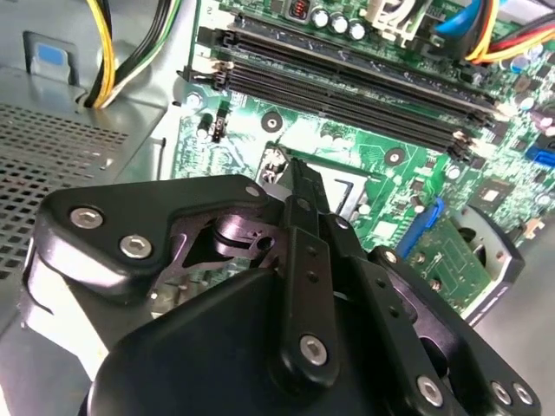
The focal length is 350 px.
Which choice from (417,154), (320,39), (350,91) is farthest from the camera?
(417,154)

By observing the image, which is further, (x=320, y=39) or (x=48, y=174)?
(x=320, y=39)

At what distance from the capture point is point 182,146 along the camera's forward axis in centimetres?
19.9

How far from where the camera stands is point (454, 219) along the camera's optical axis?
0.199m

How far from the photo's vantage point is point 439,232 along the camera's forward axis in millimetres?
205

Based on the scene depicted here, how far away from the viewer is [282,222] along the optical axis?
0.116 meters

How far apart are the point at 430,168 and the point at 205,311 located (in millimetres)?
180

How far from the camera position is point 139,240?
0.240 feet

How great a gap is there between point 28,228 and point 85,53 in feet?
0.396

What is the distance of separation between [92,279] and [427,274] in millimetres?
191

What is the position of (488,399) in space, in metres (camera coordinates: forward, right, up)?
(0.079, 0.049, -0.045)

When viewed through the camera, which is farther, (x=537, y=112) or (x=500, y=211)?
(x=500, y=211)

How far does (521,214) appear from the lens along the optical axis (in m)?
0.226

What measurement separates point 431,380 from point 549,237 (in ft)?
0.738

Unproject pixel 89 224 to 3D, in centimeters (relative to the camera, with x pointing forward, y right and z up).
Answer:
(7.1, -3.9, -0.4)

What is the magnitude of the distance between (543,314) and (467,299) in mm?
125

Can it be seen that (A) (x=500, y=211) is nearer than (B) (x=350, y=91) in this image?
No

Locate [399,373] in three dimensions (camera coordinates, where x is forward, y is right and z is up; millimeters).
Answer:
(68, 25, -34)

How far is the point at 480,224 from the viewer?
181 mm

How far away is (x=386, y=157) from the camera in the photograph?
0.666 ft

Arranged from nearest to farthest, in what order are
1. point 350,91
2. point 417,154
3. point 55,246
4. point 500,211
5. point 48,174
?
point 55,246, point 48,174, point 350,91, point 417,154, point 500,211

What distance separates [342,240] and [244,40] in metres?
0.107

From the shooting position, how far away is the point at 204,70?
16.0 centimetres
